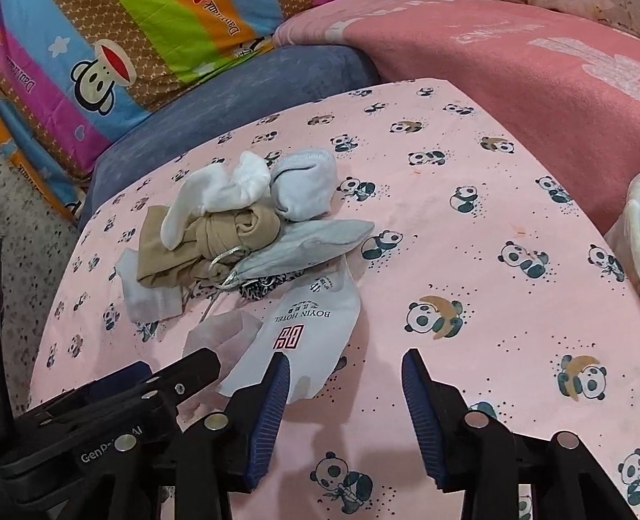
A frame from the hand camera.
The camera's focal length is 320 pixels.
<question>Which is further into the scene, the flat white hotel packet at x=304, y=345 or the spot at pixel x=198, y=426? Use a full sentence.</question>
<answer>In terms of distance to the camera, between the flat white hotel packet at x=304, y=345 and the spot at pixel x=198, y=426 the larger belongs to the flat white hotel packet at x=304, y=345.</answer>
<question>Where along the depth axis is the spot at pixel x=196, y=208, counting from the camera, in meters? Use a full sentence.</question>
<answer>The distance from the camera to the spot at pixel x=196, y=208 is 0.206 meters.</answer>
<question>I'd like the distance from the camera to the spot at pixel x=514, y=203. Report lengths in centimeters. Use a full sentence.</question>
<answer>Relative to the camera, the spot at pixel x=514, y=203 sits at a depth of 21.3 centimeters.</answer>
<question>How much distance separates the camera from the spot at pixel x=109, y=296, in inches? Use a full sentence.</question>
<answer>The spot at pixel x=109, y=296 has a depth from the camera of 12.0 inches.</answer>
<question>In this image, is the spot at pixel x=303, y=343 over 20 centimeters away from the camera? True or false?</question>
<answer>false</answer>
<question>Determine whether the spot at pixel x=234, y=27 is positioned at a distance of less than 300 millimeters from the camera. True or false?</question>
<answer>false</answer>
